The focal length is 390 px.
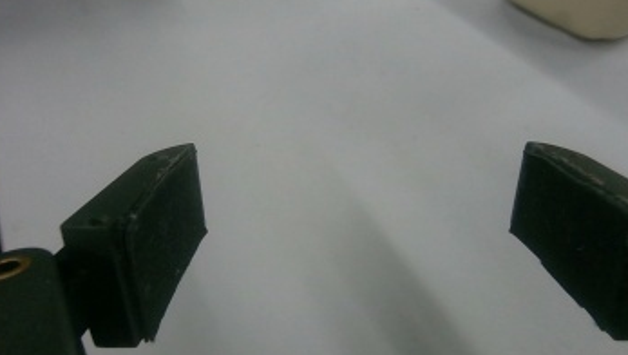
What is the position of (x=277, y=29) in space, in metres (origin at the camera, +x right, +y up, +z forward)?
(-0.023, 0.094, 0.252)

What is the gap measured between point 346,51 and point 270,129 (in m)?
0.07

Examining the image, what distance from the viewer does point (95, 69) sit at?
0.833 ft

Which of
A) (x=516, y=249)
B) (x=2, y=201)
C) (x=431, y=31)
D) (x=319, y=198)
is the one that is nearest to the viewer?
(x=516, y=249)

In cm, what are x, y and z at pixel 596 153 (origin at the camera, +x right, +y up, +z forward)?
(12.6, 1.1, 16.9)

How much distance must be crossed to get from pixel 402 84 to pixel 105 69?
7.29 inches

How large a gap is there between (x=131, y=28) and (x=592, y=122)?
0.29 metres

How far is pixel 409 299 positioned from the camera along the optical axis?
5.67 inches

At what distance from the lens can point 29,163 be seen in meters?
0.21

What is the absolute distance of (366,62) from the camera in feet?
0.73

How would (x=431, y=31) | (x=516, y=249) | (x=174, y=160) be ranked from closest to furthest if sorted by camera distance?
(x=174, y=160), (x=516, y=249), (x=431, y=31)

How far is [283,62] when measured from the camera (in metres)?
0.23

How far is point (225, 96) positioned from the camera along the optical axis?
8.73 inches

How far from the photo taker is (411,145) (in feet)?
0.61

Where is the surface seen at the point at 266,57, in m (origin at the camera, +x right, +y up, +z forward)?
(-0.028, 0.072, 0.237)

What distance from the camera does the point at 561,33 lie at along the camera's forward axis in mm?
216

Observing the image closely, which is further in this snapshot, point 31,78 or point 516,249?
point 31,78

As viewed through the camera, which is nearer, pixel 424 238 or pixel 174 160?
pixel 174 160

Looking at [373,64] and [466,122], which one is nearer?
[466,122]

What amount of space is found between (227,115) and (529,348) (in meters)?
0.17

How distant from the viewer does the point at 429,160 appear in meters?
0.18

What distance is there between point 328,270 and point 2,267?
107mm

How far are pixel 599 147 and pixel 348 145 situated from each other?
114 millimetres
